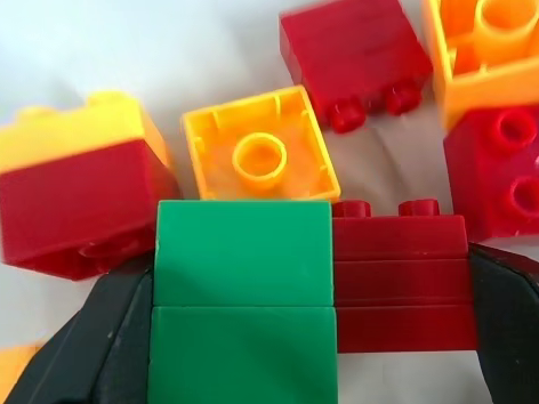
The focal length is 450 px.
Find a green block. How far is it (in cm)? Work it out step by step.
Location: (241, 252)
Opposite edges: (155, 253), (331, 253)
Apparent size = 331 - 155 = 176 px
Physical size: about 3.3 cm
Distance from the camera = focal length * physical size / apparent size = 450 * 3.3 / 176 = 8.4 cm
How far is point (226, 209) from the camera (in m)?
0.086
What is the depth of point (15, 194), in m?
0.098
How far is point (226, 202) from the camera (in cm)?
8.8
